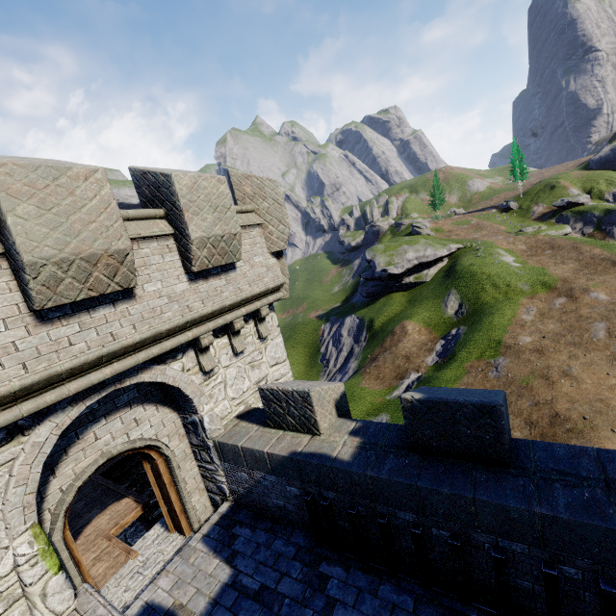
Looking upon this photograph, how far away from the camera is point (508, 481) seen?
401 cm

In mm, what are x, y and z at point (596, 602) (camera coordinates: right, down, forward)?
(3305, 3371, 3531)

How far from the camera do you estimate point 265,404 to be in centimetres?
644

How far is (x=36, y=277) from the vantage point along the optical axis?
12.7 feet

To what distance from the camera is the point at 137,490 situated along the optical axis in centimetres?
1028

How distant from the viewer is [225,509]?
22.7 ft

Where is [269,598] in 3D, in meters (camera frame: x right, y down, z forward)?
(-0.63, 4.67, 4.95)

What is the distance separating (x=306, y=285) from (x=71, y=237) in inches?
2941

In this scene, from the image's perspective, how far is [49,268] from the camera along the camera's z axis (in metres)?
3.96

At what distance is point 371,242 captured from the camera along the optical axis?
70.5m

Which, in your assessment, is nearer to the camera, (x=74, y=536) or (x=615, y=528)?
(x=615, y=528)

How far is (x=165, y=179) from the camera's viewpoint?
564 cm

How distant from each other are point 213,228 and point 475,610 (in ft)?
24.0

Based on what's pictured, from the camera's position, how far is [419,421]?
4711 millimetres

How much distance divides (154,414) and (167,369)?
1.30m

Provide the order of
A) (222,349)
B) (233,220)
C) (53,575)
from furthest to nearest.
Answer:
(222,349) > (233,220) > (53,575)

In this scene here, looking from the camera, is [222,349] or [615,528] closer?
[615,528]

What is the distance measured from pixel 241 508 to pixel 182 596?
1.76 meters

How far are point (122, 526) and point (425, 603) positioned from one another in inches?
294

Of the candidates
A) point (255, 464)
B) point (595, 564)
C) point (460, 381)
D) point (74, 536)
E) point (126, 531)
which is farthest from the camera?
point (460, 381)

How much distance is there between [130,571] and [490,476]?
7.45 meters

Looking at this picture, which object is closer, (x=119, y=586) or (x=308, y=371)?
(x=119, y=586)

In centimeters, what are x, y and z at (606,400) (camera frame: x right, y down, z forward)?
(1807, 562, 1862)
